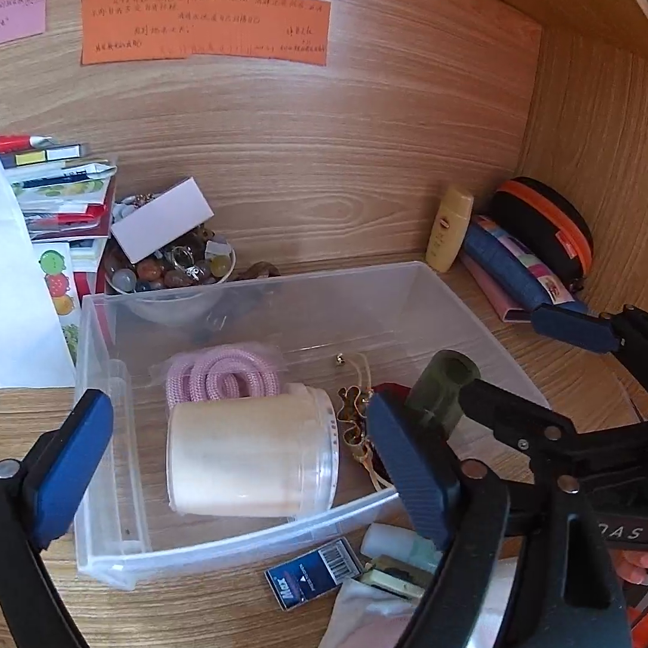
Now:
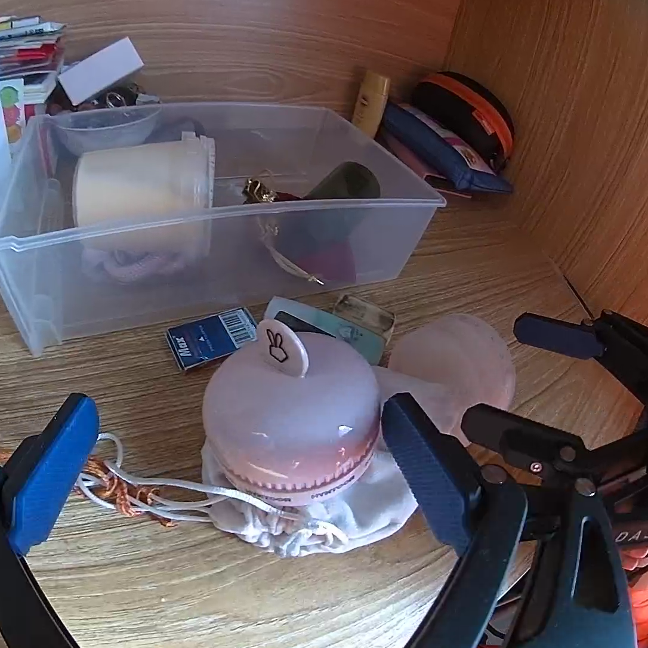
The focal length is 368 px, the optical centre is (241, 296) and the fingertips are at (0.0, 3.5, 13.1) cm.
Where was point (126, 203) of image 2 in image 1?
[236, 494]
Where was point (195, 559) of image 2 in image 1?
out of view
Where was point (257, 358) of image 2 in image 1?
out of view
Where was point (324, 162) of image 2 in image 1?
[414, 322]
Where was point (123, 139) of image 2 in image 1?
[196, 308]
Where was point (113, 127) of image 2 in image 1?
[182, 298]
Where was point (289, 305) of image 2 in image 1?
[386, 535]
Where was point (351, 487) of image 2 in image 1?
out of view
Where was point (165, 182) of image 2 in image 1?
[280, 466]
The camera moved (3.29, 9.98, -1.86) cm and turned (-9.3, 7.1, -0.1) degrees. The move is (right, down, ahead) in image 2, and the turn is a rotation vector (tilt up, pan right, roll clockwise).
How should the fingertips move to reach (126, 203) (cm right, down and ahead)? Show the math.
Match in image 1: (236, 494)
Lens distortion: too large to triangulate
Estimated depth ≈ 15.9 cm
Right of the camera ≈ -5.3 cm
Down from the camera ≈ -4.3 cm
From the fingertips = (right, down, depth) - fingertips = (-5.3, -4.3, 15.9) - (0.0, 3.5, 13.1) = (-5.3, -7.8, 2.8) cm
Between the fingers? no
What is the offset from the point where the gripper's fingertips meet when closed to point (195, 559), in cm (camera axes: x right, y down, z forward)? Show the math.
Match in image 1: out of view, so can't triangulate
Estimated depth ≈ 12.1 cm
Right of the camera ≈ -1.9 cm
Down from the camera ≈ 10.7 cm
From the fingertips = (right, down, depth) - fingertips = (-1.9, 10.7, 12.1) - (0.0, 3.5, 13.1) = (-1.9, 7.2, -1.0) cm
Between the fingers? no
